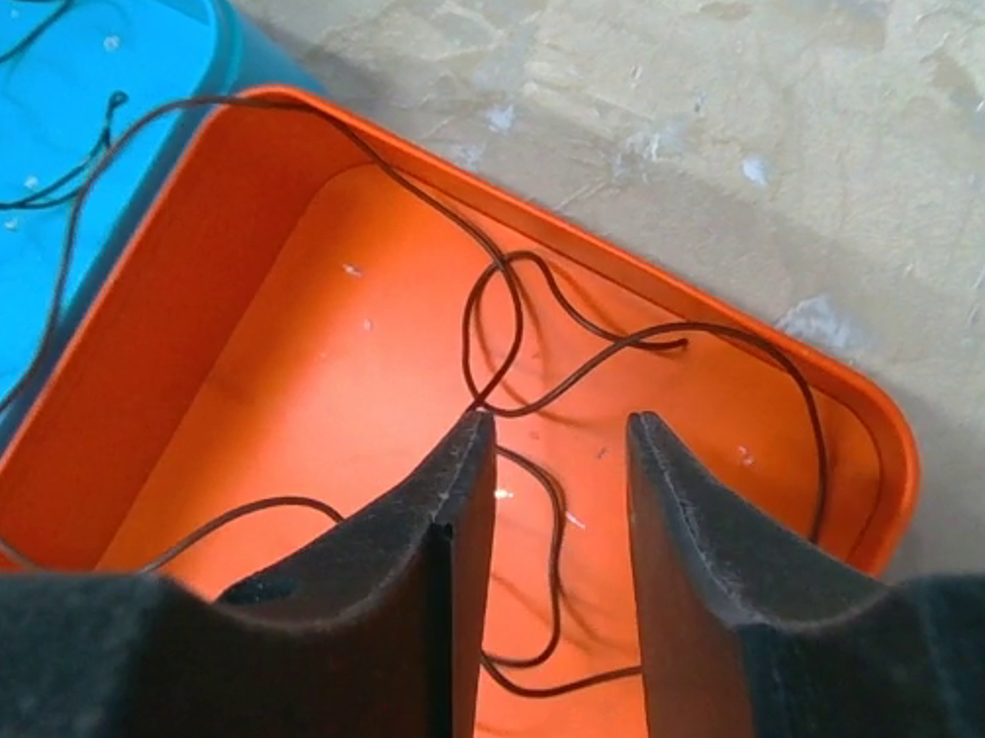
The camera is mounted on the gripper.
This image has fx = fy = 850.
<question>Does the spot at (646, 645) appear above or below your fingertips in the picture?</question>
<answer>Below.</answer>
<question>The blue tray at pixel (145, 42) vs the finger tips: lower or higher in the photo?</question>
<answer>Higher.</answer>
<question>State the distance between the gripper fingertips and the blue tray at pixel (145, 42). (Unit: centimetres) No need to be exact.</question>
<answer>22</answer>
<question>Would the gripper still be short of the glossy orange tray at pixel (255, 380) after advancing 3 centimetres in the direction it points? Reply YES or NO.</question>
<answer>YES.</answer>
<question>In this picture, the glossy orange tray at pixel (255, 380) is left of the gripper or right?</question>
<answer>left</answer>
